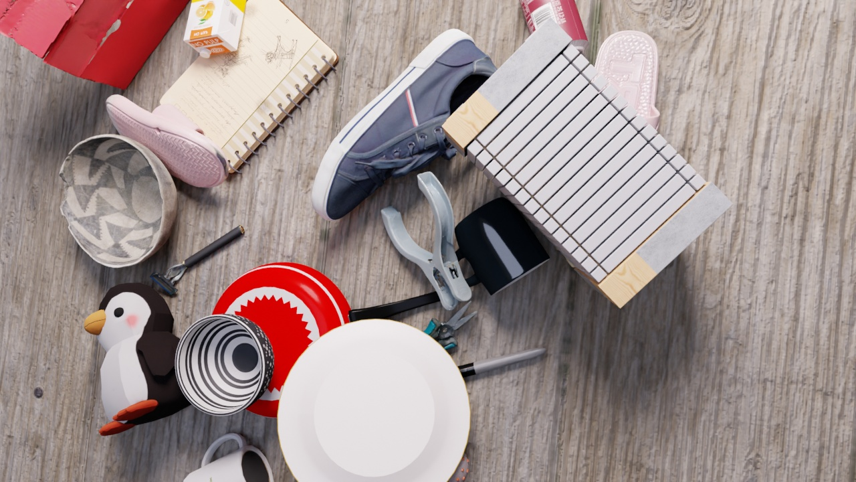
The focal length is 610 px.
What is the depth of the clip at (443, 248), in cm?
78.4
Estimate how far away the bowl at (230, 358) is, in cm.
75.9
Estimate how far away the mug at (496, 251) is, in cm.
75.8
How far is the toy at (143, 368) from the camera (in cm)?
82.7
